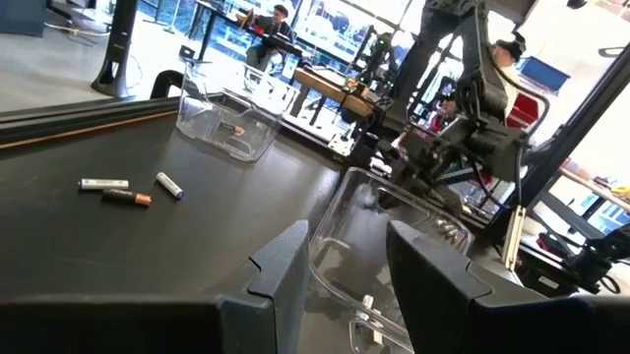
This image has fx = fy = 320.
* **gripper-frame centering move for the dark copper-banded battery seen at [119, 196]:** 0.21 m to the left; 0.07 m down
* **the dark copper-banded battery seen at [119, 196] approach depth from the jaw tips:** 0.20 m
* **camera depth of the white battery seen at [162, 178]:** 0.37 m
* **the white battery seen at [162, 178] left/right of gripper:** left
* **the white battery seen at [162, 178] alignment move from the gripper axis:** 0.19 m to the left; 0.07 m down
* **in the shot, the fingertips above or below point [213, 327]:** above
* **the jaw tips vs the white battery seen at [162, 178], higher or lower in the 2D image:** lower
